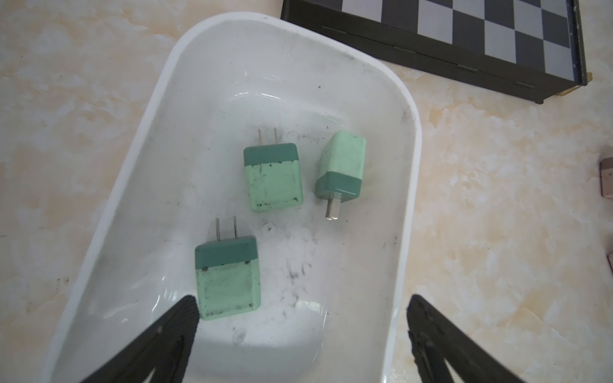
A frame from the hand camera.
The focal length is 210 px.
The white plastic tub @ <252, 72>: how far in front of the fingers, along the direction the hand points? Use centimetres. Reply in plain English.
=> 13.1 centimetres in the pointing direction.
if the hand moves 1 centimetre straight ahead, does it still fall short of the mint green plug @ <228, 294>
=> Yes
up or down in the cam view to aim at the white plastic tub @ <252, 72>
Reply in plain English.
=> Shift up.
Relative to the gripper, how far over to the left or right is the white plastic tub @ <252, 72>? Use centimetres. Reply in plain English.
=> Best guess: 4.2 centimetres left.
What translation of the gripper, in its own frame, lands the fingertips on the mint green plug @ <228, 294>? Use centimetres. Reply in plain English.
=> Move the gripper 5.0 centimetres left, 3.4 centimetres down and 3.4 centimetres forward.
